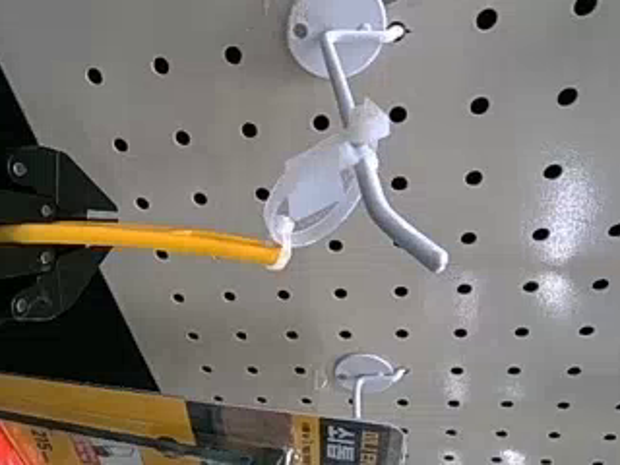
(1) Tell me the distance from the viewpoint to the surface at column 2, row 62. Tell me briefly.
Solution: Maybe 16.0 centimetres.
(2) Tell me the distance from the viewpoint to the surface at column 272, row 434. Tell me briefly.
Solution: Maybe 16.6 centimetres.
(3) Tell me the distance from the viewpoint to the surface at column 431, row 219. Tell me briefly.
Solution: Maybe 18.3 centimetres.
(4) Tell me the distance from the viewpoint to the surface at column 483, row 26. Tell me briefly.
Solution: Maybe 14.2 centimetres.
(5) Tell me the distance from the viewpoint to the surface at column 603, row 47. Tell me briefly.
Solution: Maybe 14.2 centimetres.
